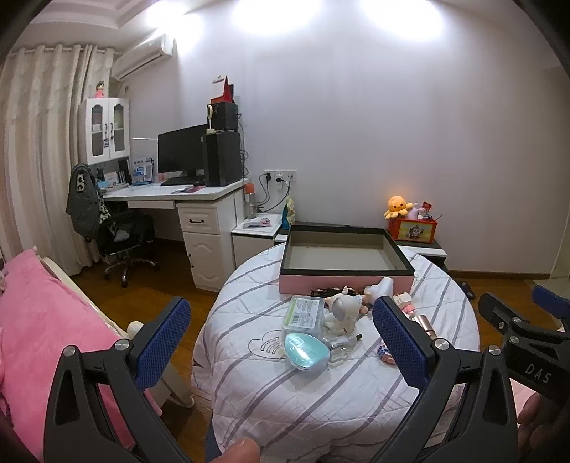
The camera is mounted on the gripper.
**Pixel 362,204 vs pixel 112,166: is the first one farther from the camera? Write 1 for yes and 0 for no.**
0

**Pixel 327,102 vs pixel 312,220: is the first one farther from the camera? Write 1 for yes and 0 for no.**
0

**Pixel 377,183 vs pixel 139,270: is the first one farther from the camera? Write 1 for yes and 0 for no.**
0

